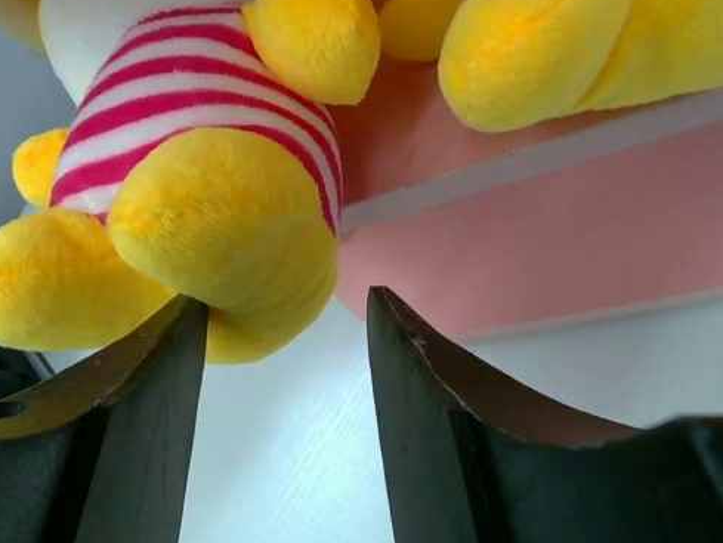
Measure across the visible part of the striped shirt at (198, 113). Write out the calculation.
Physical size ~ 6.8 cm
Edges: (78, 107), (329, 120)
Size in pixels = sqrt((329 - 78)**2 + (120 - 107)**2) = 251 px
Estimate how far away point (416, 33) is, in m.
0.175
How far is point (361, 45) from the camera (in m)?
0.137
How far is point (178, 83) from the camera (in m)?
0.141
